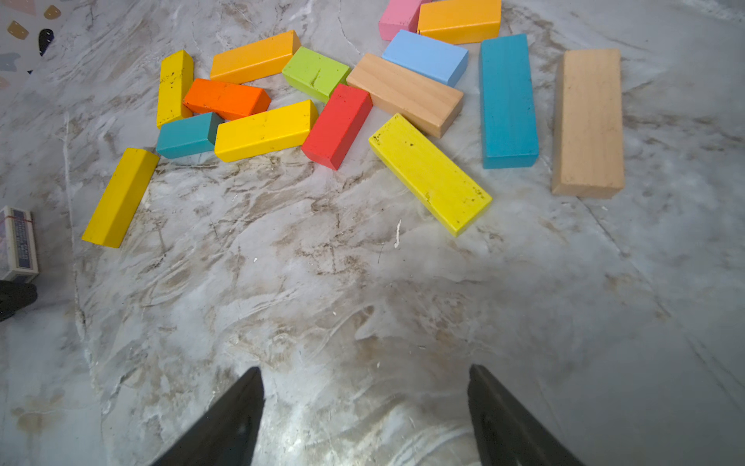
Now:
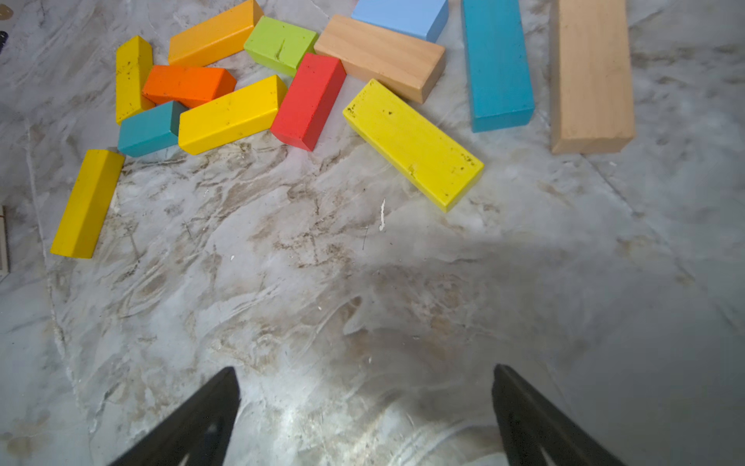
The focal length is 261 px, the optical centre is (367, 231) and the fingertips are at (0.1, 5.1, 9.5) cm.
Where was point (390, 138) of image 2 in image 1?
[410, 167]
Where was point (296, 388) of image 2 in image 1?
[307, 386]
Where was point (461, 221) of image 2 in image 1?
[469, 246]
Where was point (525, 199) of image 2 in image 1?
[526, 232]
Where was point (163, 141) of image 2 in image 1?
[198, 147]
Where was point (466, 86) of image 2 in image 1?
[479, 127]
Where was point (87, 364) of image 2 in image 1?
[106, 348]
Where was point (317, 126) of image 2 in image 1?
[344, 148]
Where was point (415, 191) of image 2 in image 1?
[429, 215]
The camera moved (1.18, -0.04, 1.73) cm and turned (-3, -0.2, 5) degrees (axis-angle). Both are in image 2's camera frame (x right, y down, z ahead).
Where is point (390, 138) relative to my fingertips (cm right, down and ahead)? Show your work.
Match in image 1: (410, 167)
Lens distortion: small
Without the rotation = (410, 167) rotated by (3, 0.2, -5) degrees = (405, 149)
Parallax in x = 405 - 390 = 15 px
Pixels from centre = 405 - 367 = 38 px
Depth = (focal length * move right - pixels from centre * move ahead) / parallax = (261 * 1.18 - 38 * 1.73) / 15 = (307.98 - 65.74) / 15 = 242.24 / 15 = 16.1 cm
Right of the camera ≈ 1.4 cm
Down from the camera ≈ -5.3 cm
Offset = (right, down, depth) - fingertips = (1.4, -5.3, 16.1) - (0.1, 5.1, 9.5) = (1.3, -10.4, 6.6) cm
Is that point where the fingertips would close? no
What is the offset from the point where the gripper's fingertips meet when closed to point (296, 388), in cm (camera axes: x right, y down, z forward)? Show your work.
Match in image 1: (307, 386)
Lens distortion: small
Without the rotation = (307, 386) rotated by (3, 0.2, -5) degrees = (322, 372)
Parallax in x = 322 - 296 = 26 px
Pixels from centre = 322 - 367 = -45 px
Depth = (focal length * move right - pixels from centre * move ahead) / parallax = (261 * 1.18 - (-45) * 1.73) / 26 = (307.98 - (-77.85)) / 26 = 385.83 / 26 = 14.8 cm
Right of the camera ≈ -4.0 cm
Down from the camera ≈ 8.3 cm
Offset = (right, down, depth) - fingertips = (-4.0, 8.3, 14.8) - (0.1, 5.1, 9.5) = (-4.1, 3.2, 5.3) cm
Is that point where the fingertips would close? no
